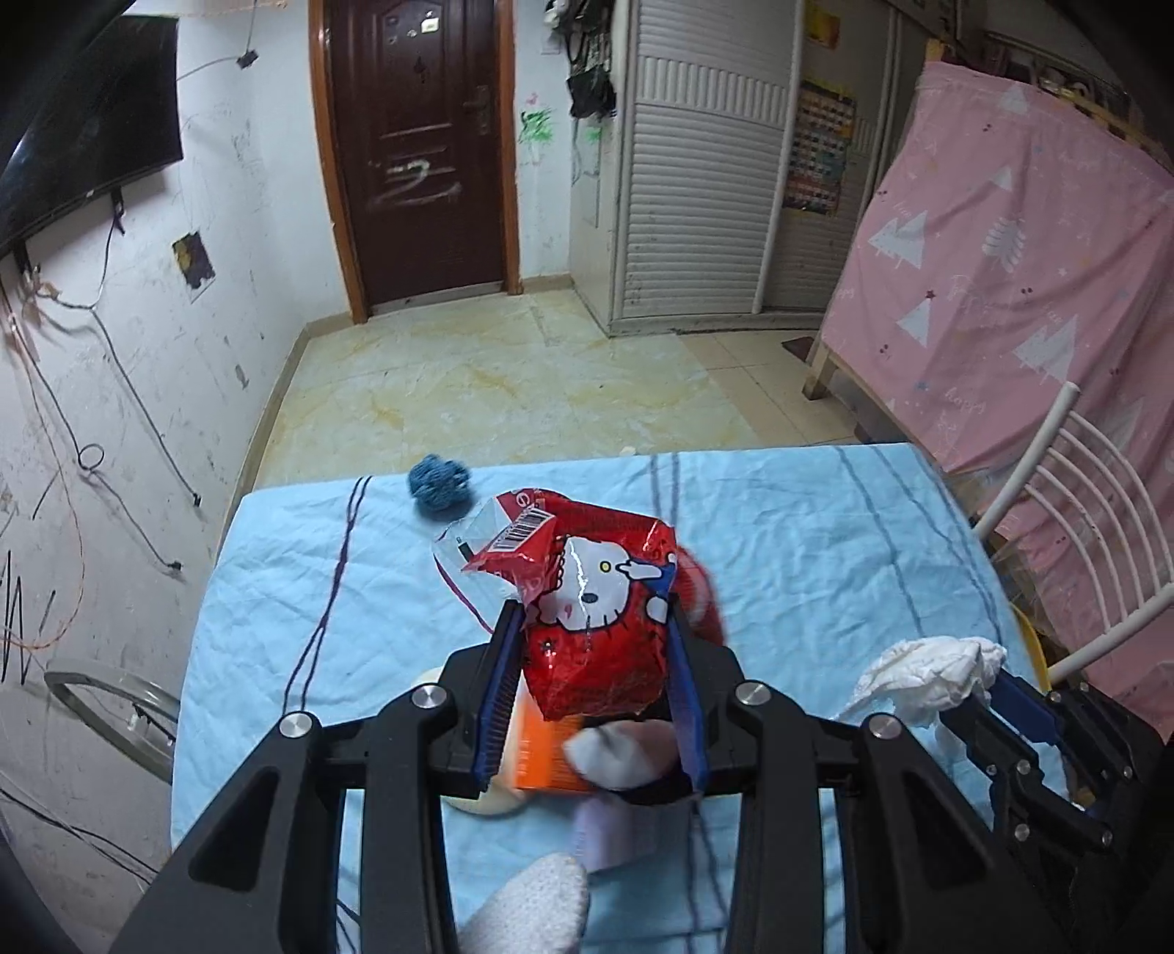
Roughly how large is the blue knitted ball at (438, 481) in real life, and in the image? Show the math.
Physical size ~ 3.5 cm
Edge pixels: (436, 455), (441, 511)
Apparent size = sqrt((441 - 436)**2 + (511 - 455)**2) = 56 px
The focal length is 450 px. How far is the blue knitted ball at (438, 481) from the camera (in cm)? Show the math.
Depth = focal length * physical size / apparent size = 450 * 3.5 / 56 = 28.1 cm
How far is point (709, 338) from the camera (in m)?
1.943
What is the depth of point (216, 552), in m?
0.993
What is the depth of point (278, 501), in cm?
27.9
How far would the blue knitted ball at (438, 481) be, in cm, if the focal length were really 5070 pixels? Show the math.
Depth = focal length * physical size / apparent size = 5070 * 3.5 / 56 = 316.9 cm
